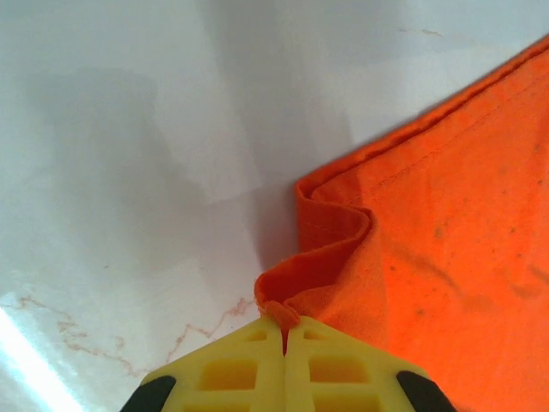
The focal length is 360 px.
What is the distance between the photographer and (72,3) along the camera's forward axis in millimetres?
96

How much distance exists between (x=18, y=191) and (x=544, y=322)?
30.4 cm

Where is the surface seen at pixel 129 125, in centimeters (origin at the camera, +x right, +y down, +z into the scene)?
(-4.4, -2.5, 10.9)

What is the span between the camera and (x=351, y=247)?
110 millimetres

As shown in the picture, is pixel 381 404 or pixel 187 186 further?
pixel 187 186

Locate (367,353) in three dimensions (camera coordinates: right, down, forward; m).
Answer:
(0.019, 0.029, 0.071)

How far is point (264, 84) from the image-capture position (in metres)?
0.12

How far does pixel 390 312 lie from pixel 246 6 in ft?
0.48

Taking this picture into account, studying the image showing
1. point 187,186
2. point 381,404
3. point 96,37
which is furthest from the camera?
point 187,186

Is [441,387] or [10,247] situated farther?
[441,387]

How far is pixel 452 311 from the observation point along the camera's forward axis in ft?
0.63

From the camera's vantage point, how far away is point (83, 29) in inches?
3.87

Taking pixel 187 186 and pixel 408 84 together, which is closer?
pixel 187 186

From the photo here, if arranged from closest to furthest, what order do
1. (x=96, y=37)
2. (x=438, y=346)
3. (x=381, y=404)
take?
(x=381, y=404), (x=96, y=37), (x=438, y=346)

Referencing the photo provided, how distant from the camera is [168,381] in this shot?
0.205ft

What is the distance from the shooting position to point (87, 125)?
104mm

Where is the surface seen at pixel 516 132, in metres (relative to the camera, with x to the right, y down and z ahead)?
(0.126, -0.038, 0.182)

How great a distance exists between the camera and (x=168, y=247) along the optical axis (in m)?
0.12

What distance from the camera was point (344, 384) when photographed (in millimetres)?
61

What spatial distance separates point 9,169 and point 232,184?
0.213 feet

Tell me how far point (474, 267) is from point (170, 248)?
0.16 m

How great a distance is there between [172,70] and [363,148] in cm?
7.9
